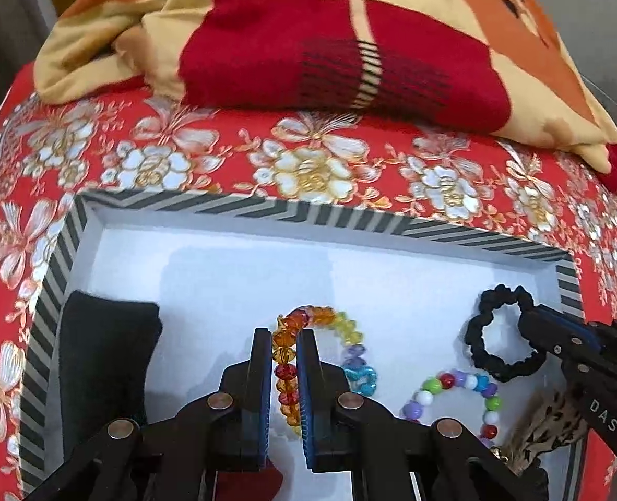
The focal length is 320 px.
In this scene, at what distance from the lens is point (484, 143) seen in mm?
261

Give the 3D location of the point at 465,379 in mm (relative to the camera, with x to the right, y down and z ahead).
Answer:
(93, 73, 161)

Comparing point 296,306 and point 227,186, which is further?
point 227,186

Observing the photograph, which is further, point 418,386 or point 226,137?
point 226,137

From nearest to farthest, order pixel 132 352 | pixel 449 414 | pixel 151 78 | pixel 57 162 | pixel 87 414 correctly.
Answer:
pixel 87 414
pixel 132 352
pixel 449 414
pixel 57 162
pixel 151 78

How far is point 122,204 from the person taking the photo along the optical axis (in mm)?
151

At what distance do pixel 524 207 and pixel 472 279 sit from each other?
111mm

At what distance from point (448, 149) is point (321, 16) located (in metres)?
0.152

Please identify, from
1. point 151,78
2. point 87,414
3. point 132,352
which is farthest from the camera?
point 151,78

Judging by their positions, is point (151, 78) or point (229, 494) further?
point (151, 78)

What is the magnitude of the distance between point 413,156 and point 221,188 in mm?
144

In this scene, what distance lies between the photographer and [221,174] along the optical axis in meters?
0.198

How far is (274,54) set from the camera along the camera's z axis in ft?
0.641

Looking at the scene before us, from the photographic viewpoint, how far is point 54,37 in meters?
0.178

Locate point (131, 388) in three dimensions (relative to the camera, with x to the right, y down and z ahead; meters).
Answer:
(-0.075, 0.059, 0.114)

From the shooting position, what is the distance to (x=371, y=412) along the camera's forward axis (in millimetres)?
69

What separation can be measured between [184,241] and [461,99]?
0.234 m

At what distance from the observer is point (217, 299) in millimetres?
163

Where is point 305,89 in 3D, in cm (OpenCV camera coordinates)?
(-0.1, -11.4, 20.8)

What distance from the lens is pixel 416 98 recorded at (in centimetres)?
21.7

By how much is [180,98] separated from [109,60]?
0.306 ft

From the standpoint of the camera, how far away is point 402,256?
191mm
